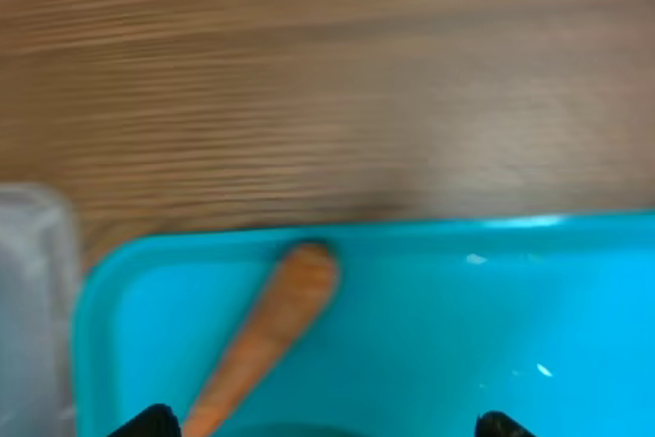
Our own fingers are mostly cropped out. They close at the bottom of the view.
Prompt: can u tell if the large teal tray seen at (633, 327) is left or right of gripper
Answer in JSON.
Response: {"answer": "right"}

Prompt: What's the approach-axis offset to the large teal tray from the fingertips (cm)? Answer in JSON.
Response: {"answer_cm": 11.3}

